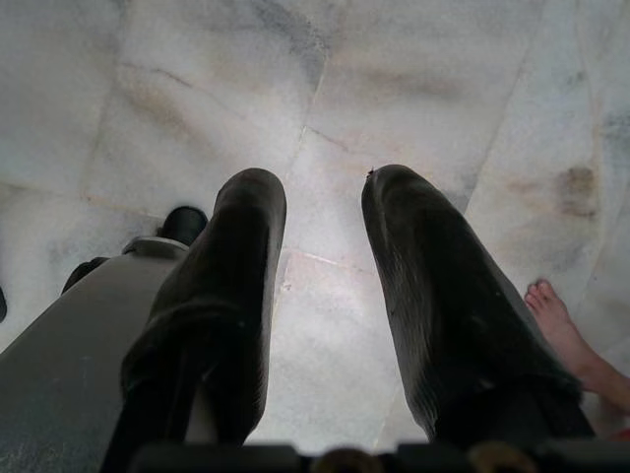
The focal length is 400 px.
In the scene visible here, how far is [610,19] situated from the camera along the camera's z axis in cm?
70.3

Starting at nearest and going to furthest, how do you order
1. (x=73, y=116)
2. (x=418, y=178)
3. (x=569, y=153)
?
(x=418, y=178) < (x=73, y=116) < (x=569, y=153)

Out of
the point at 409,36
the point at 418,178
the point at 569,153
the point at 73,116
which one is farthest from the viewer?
the point at 569,153

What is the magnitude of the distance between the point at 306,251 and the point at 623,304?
661mm

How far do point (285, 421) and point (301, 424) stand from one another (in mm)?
29

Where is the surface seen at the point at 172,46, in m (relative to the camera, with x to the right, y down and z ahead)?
(-0.203, -0.263, 0.572)

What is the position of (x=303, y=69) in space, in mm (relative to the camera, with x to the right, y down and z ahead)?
(-15, -246, 611)

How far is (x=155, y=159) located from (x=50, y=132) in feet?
0.470

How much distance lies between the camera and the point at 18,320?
0.589m

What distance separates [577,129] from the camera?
719mm

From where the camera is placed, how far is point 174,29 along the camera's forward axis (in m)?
0.570

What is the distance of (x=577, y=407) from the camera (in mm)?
68

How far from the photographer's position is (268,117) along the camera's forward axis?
0.613 m

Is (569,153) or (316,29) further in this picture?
(569,153)

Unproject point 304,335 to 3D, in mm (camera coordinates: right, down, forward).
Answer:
(-15, 179, 673)

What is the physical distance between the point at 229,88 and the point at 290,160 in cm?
14.0

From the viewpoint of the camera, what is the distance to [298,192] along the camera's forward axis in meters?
0.639

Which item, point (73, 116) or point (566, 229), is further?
point (566, 229)

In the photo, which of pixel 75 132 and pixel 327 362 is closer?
pixel 75 132

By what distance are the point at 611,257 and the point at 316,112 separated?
64.5 centimetres

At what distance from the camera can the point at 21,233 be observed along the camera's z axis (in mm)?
575

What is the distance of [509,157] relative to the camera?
2.298 ft

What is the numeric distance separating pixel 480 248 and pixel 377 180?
0.029 m
